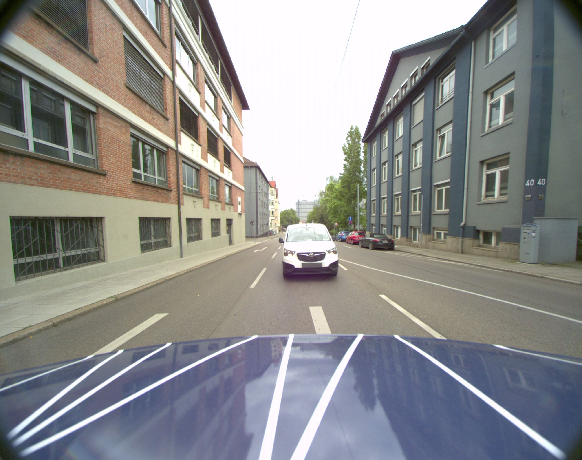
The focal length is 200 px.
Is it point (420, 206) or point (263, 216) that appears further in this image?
point (263, 216)

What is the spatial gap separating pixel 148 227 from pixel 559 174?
1825 cm

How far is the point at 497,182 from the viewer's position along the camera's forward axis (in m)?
10.6

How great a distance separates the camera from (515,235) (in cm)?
946

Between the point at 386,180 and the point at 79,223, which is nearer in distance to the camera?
the point at 79,223

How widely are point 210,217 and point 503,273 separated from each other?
1702cm

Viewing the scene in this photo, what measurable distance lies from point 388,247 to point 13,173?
17.8 metres

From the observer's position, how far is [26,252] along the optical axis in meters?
5.10

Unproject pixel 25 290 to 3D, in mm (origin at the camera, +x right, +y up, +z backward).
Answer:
(-6452, -1409, -4953)

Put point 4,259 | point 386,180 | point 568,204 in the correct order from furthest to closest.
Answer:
point 386,180 > point 568,204 > point 4,259

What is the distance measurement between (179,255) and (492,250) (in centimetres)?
1715

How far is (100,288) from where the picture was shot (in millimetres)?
6066

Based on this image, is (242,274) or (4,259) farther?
(242,274)

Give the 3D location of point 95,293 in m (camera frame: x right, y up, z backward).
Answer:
(-5.38, -1.69, -5.60)

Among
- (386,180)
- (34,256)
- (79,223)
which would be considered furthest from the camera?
(386,180)

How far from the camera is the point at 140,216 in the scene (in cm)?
871

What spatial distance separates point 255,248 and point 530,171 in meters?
18.4

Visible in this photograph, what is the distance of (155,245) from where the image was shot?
9.77m

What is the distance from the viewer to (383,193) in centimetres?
2361

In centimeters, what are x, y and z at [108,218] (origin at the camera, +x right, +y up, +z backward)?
(-647, 50, -721)

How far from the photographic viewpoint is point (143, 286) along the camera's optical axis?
6361mm

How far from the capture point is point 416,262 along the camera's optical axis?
10.7 meters

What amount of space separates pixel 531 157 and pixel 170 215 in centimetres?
1704
